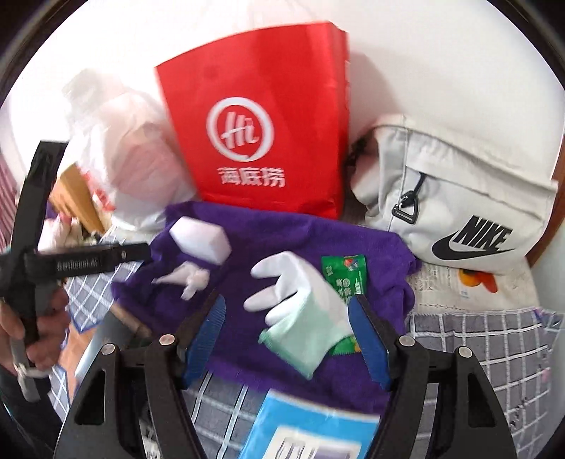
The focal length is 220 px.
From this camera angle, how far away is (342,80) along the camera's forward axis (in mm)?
186

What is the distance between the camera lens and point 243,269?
278 mm

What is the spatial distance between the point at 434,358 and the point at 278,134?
0.775ft

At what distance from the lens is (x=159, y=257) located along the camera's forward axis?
26.9cm

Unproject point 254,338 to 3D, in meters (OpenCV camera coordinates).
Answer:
(-0.035, 0.104, 0.214)

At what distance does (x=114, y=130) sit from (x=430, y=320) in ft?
1.594

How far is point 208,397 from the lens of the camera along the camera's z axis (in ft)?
0.568

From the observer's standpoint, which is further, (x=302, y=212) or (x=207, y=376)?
(x=302, y=212)

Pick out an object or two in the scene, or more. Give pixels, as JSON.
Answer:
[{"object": "white wall", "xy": [441, 52]}]

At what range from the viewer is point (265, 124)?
0.213m

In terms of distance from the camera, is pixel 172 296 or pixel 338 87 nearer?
pixel 338 87

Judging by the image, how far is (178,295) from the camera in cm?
25.6

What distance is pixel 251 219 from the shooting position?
0.309 meters

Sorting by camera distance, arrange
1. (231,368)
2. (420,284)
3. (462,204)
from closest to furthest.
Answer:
1. (231,368)
2. (462,204)
3. (420,284)

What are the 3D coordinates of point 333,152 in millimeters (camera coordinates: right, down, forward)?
(51, -96, 221)

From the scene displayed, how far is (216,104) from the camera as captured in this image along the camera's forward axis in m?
0.207

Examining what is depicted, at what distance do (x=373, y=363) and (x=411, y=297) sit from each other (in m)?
0.162

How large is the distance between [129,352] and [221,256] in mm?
220
